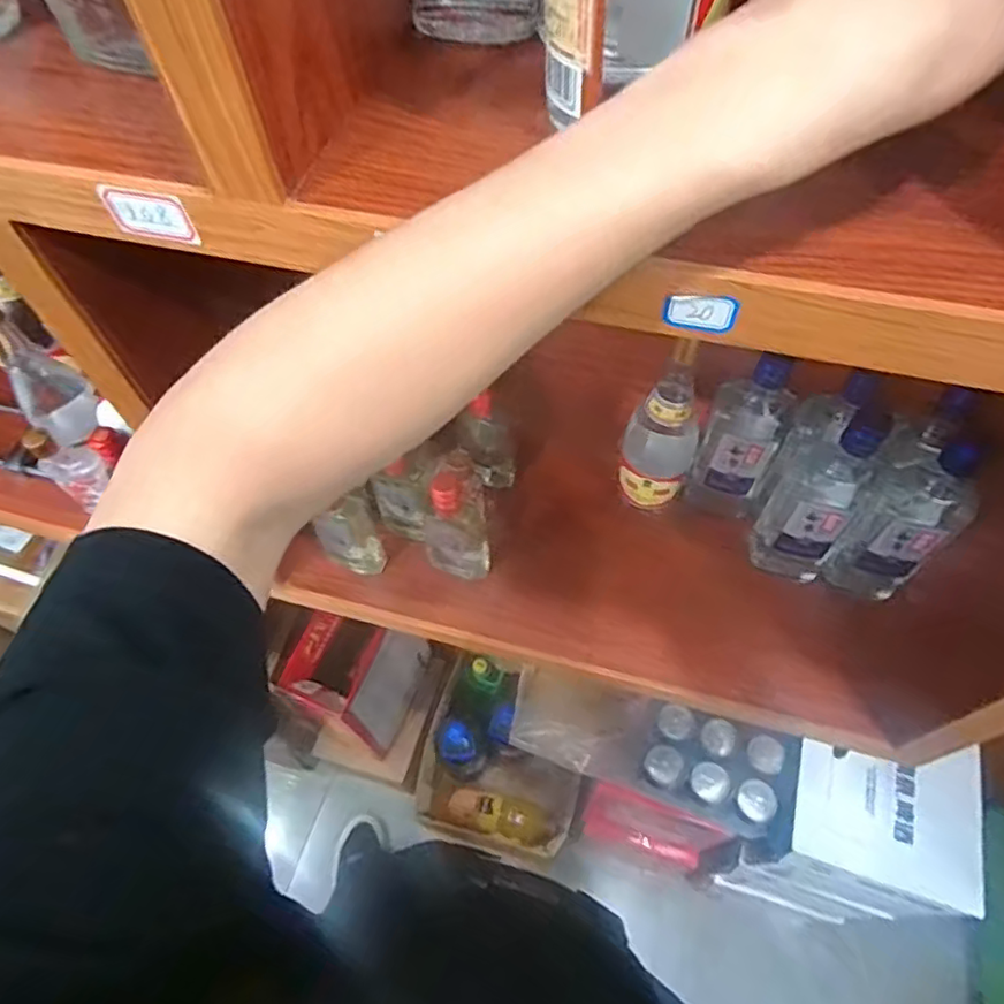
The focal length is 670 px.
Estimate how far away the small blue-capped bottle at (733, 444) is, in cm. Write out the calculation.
Edge pixels: (772, 353), (715, 512)
Real size: about 16.9 cm
Size in the image = sqrt((772 - 715)^2 + (512 - 353)^2) = 169 px
Distance = focal length * real size / size in the image = 670 * 16.9 / 169 = 67.0 cm
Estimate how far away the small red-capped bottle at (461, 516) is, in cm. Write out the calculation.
Edge pixels: (448, 466), (463, 579)
Real size: about 11.4 cm
Size in the image = sqrt((463 - 448)^2 + (579 - 466)^2) = 114 px
Distance = focal length * real size / size in the image = 670 * 11.4 / 114 = 67.0 cm
